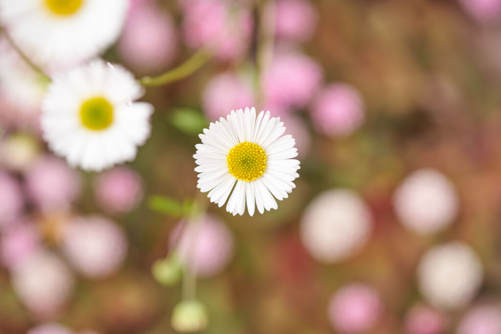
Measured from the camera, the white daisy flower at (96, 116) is 5 inches away.
